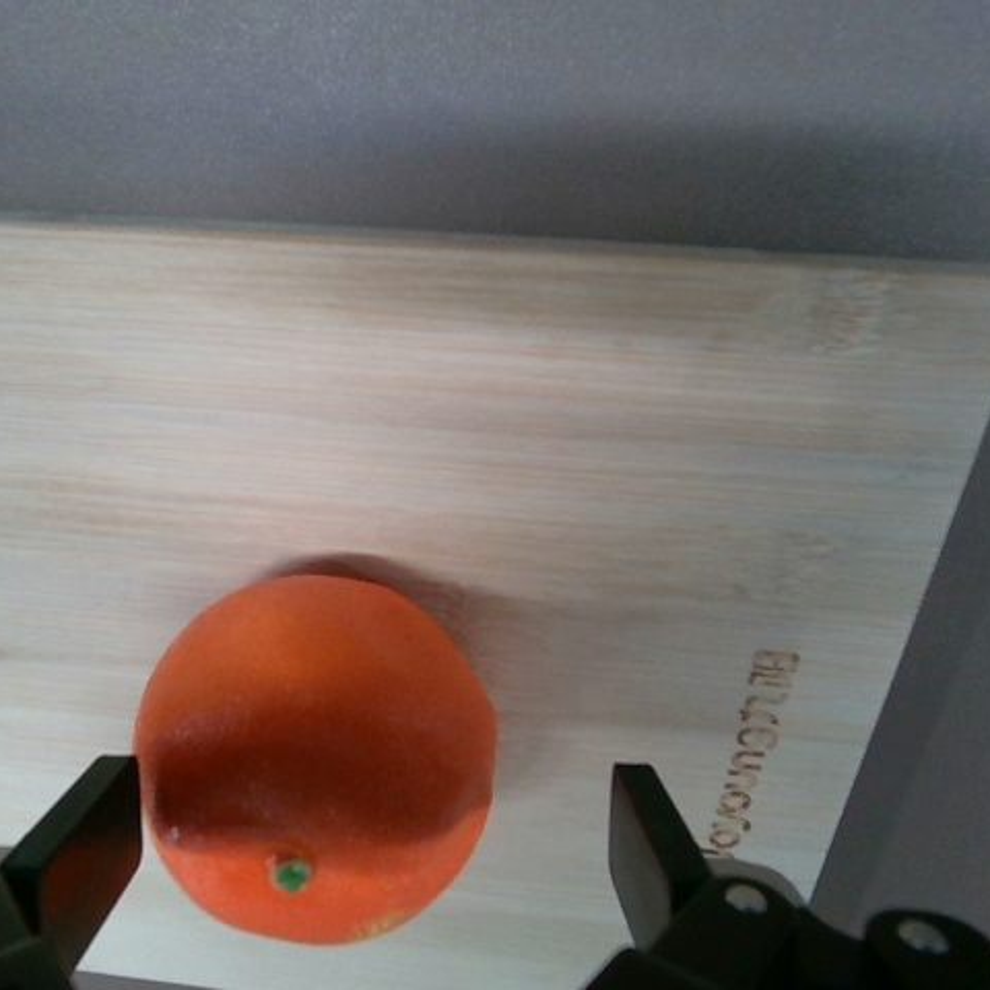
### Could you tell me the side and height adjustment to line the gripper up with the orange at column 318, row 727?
0.4 in to the left and 1.0 in up.

